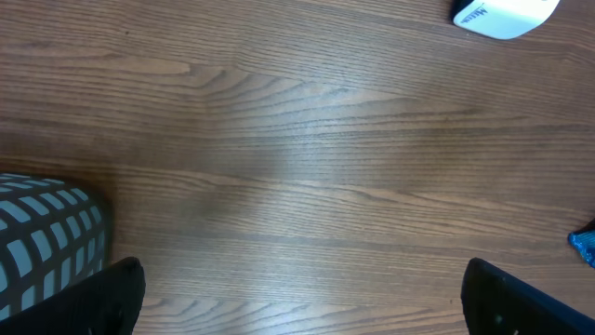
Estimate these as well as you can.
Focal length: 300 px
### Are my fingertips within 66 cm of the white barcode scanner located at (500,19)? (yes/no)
yes

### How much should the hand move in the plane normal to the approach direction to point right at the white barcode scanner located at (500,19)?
23.0 cm right; 7.5 cm up

